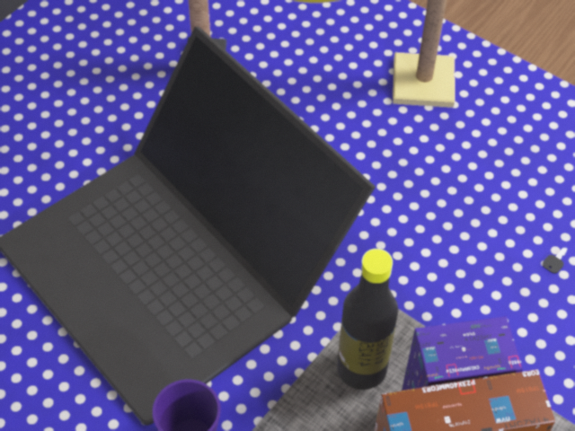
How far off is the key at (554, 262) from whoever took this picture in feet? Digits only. 4.5
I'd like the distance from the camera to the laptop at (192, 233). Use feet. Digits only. 4.5
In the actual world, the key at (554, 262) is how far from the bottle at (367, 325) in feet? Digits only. 1.1
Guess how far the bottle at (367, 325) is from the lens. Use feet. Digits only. 3.7
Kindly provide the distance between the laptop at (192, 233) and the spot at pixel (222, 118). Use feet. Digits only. 0.5
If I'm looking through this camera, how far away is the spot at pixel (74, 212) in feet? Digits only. 4.5
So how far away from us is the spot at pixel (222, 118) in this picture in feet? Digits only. 4.4
